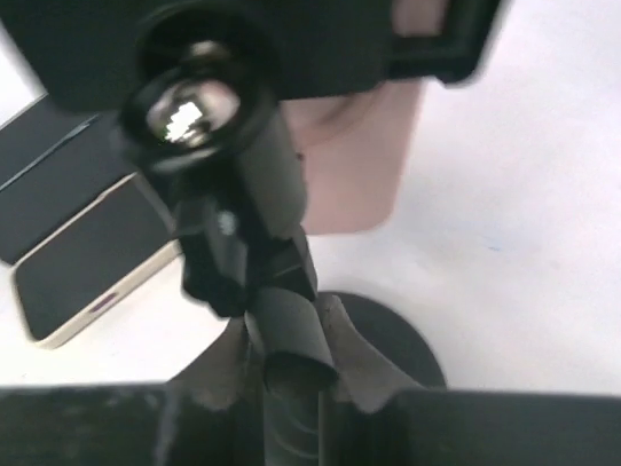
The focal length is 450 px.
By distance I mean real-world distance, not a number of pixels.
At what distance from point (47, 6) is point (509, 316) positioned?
212 mm

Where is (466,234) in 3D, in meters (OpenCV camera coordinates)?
(0.083, 0.001, 0.239)

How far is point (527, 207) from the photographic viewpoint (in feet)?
0.777

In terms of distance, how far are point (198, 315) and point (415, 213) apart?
137 mm

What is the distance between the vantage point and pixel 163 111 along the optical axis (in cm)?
6.9

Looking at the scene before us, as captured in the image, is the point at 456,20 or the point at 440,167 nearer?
the point at 456,20

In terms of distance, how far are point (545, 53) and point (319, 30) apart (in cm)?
25.5

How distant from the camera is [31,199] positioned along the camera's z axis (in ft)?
1.079

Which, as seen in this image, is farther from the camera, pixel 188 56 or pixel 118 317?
pixel 118 317

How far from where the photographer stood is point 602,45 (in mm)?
272

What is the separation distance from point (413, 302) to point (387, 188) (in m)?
0.096

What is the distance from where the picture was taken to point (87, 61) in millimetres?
78

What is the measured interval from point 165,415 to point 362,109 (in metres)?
0.099

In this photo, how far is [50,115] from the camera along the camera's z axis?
0.373 metres

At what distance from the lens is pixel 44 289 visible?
0.284 m

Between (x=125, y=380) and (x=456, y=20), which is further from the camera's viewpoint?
(x=125, y=380)

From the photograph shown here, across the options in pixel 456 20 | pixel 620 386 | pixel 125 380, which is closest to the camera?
pixel 456 20

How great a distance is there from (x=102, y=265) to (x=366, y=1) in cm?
25.3

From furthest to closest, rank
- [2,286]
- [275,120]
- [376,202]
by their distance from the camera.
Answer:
[2,286] → [376,202] → [275,120]

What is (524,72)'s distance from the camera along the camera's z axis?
0.913 feet

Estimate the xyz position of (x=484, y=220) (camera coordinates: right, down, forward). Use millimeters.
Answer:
(92, -7, 240)

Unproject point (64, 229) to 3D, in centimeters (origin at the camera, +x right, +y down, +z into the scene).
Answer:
(-17.0, -0.2, 30.5)

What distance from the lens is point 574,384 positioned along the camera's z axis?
0.633ft
